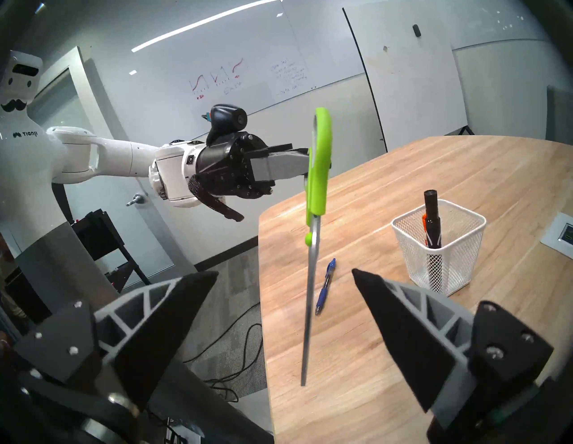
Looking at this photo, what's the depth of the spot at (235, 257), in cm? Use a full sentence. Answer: The estimated depth of the spot at (235, 257) from the camera is 226.3 cm.
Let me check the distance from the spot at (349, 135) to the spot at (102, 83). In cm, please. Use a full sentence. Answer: Between the spot at (349, 135) and the spot at (102, 83), the distance is 233.5 cm.
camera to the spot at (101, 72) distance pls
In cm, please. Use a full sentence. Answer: The spot at (101, 72) has a depth from the camera of 148.9 cm.
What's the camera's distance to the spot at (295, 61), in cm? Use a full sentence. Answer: From the lens, the spot at (295, 61) is about 184.0 cm away.
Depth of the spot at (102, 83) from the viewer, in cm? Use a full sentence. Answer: The camera is separated from the spot at (102, 83) by 152.3 cm.
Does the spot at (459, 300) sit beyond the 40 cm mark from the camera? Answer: no
